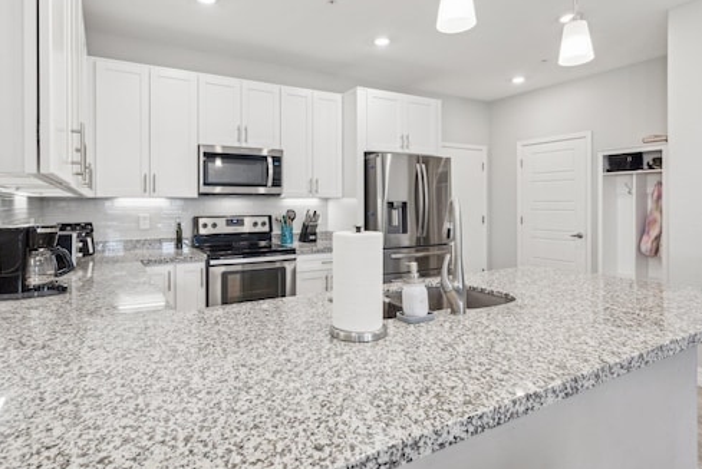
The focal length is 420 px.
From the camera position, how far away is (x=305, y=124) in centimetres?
384

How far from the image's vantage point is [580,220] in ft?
14.8

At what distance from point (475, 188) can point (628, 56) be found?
6.78 ft

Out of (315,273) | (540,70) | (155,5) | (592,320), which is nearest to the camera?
(592,320)

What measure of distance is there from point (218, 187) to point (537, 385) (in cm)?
304

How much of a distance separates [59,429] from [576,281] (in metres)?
1.90

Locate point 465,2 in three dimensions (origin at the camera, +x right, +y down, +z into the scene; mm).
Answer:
(382, -781, 1395)

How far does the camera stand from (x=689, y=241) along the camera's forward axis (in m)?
2.98

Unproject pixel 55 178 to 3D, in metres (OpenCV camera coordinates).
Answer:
(-0.74, -0.14, 1.01)

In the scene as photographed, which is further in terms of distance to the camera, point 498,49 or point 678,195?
point 498,49

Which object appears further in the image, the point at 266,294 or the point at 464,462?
the point at 266,294

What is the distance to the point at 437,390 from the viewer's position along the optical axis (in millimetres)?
808

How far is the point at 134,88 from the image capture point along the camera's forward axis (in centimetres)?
307

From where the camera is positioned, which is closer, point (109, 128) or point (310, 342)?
point (310, 342)

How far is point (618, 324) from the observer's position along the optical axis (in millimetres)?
1247

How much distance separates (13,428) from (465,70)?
444 centimetres

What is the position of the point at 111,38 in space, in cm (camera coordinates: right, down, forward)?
(-191, -157, 320)

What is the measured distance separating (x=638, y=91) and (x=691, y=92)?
4.09 ft

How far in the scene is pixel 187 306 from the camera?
9.88ft

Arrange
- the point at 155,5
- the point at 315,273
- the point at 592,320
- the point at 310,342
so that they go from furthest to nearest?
the point at 315,273, the point at 155,5, the point at 592,320, the point at 310,342

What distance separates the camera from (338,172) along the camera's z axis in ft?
13.3

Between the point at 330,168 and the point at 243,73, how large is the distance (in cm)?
120

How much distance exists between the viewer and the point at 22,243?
162 cm
